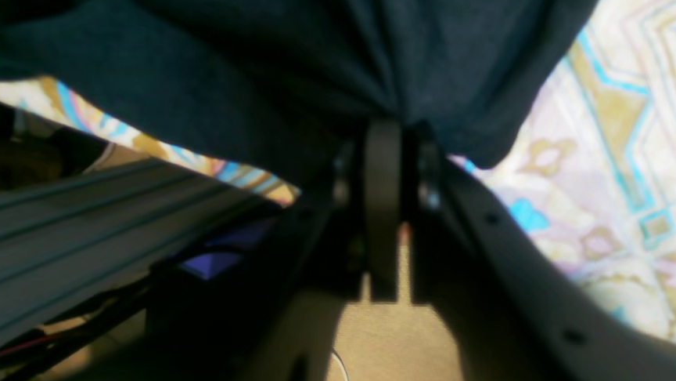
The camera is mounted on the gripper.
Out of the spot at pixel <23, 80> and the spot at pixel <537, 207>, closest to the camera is the spot at pixel <537, 207>.
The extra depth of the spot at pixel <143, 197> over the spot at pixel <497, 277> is 29.1 centimeters.
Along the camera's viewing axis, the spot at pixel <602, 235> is 12.8 centimeters out.
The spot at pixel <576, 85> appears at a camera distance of 12.0 centimeters.
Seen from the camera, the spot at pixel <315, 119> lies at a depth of 13.8 centimeters.
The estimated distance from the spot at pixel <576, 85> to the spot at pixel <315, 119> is 8.1 centimeters.
